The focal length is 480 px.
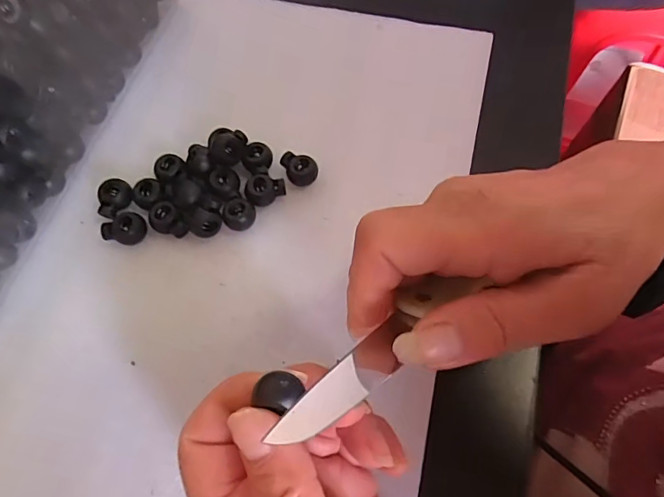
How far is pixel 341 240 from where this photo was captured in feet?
0.918

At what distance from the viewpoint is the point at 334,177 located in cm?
29.5

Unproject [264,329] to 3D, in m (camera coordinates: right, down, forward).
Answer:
(-0.037, 0.044, 0.260)

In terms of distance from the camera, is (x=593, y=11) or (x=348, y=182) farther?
(x=593, y=11)

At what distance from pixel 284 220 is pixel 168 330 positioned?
0.090 m

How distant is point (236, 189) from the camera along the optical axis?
28.5 centimetres

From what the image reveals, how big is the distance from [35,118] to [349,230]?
0.601 ft

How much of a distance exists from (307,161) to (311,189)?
0.017m

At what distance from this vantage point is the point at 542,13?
0.531 metres

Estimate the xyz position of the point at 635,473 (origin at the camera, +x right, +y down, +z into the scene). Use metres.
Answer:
(0.195, 0.145, 0.305)

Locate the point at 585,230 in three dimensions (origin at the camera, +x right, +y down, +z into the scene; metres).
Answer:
(0.088, -0.006, 0.165)

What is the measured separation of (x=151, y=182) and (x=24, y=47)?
3.54 inches

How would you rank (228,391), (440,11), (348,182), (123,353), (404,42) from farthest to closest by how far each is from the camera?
1. (440,11)
2. (404,42)
3. (348,182)
4. (123,353)
5. (228,391)

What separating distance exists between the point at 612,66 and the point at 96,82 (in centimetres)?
194.0

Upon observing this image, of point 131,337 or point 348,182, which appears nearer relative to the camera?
point 131,337

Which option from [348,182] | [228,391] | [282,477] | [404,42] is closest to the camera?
[282,477]

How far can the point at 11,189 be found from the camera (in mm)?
256

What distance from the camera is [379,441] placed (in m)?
0.186

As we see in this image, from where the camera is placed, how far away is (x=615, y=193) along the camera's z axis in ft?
0.592

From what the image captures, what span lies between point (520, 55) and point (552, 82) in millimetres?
54

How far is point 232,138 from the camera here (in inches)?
11.12

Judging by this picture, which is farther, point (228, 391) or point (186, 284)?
point (186, 284)

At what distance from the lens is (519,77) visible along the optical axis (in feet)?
1.938
